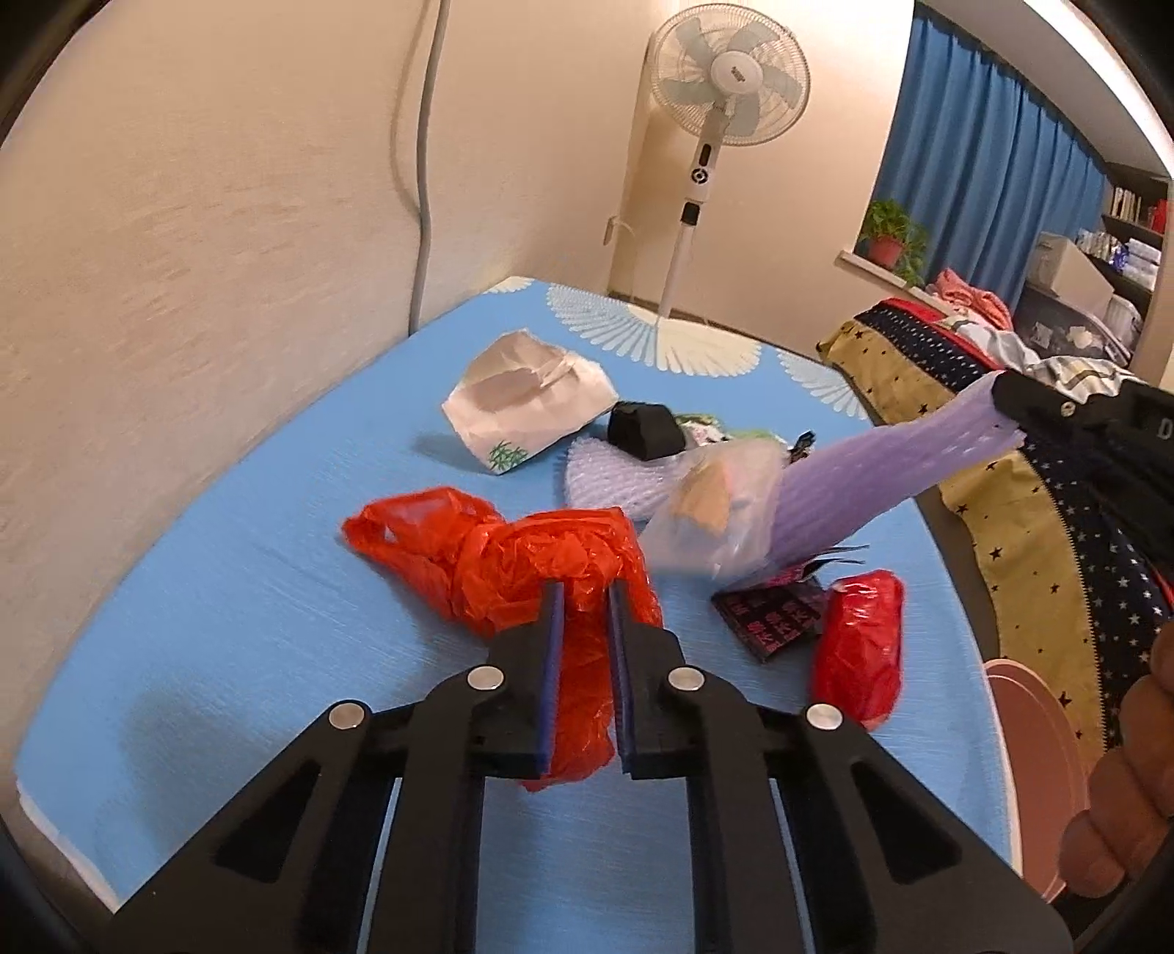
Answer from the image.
- Can you tell whether the white paper bag seen at (525, 408) is broader than 2 inches? Format: JSON
- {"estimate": true}
- Between the white paper bag seen at (525, 408) and the crumpled red plastic bag seen at (469, 557), what's the distance, in inches? Format: JSON
- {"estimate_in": 4.3}
- Work out which of the crumpled red plastic bag seen at (469, 557) and the dark wrapper is closer to the camera. Format: JSON
- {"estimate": "crumpled red plastic bag"}
- Which is closer: the white paper bag seen at (525, 408), the blue cloth? Format: JSON
- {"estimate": "blue cloth"}
